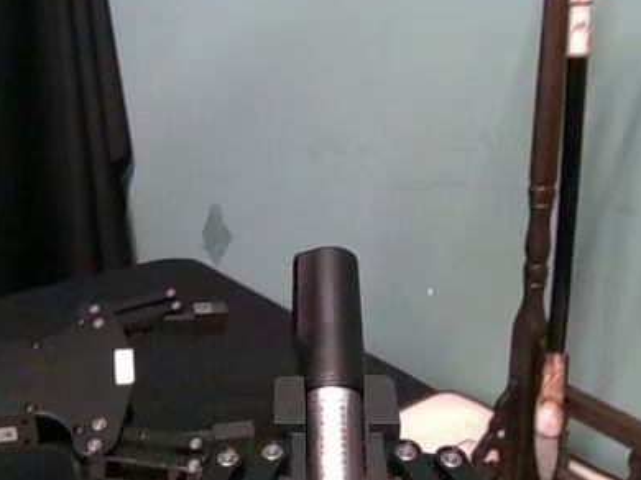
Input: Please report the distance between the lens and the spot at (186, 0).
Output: around 0.713 m
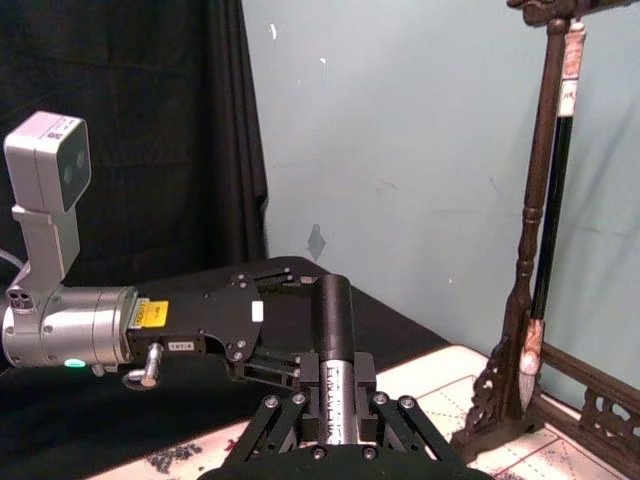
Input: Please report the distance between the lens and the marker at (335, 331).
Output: around 0.162 m
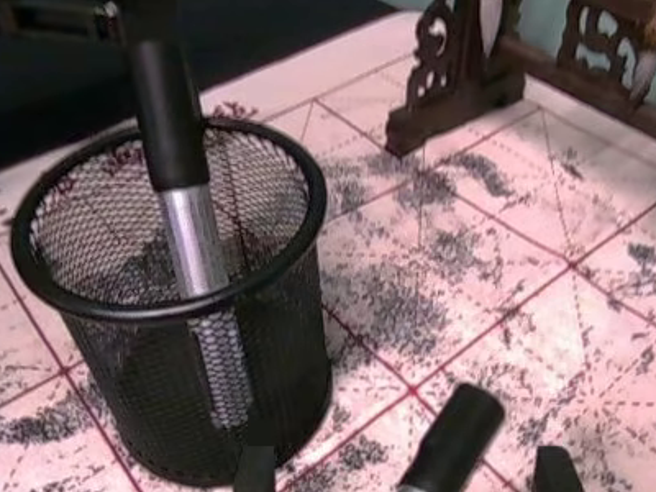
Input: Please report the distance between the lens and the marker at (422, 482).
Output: around 0.203 m
